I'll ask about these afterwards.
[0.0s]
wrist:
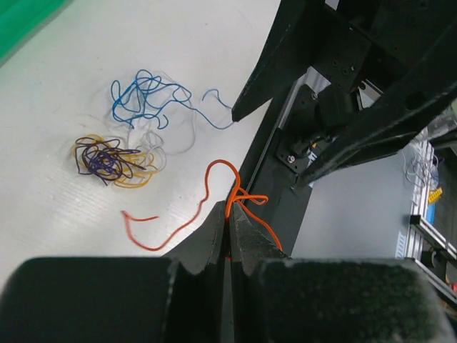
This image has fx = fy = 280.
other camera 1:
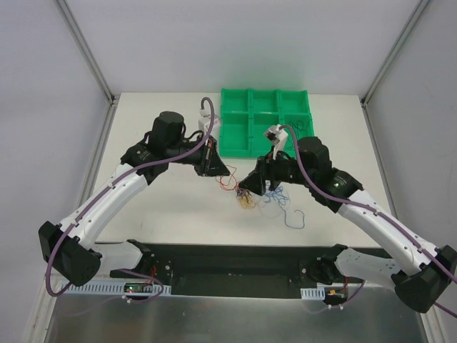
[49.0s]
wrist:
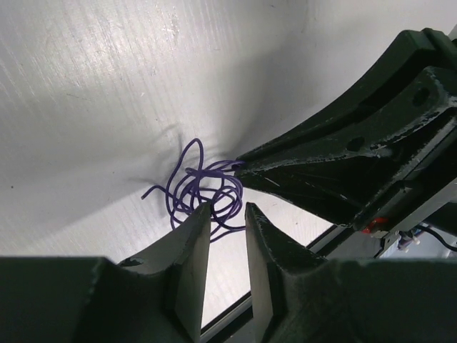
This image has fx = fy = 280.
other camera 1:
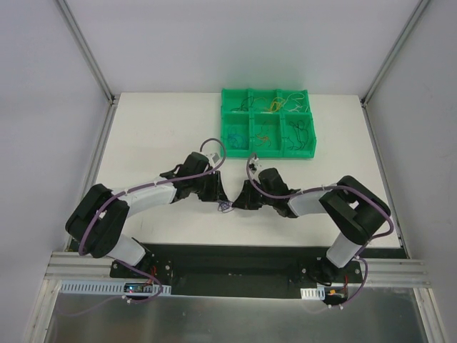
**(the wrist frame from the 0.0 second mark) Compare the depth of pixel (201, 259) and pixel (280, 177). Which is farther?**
Pixel (280, 177).

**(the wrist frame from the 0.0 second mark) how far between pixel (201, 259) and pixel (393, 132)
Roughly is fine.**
15 cm.

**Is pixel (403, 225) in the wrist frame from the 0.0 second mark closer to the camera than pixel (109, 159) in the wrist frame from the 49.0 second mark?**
No.

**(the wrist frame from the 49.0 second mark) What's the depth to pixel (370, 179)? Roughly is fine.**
15 cm.

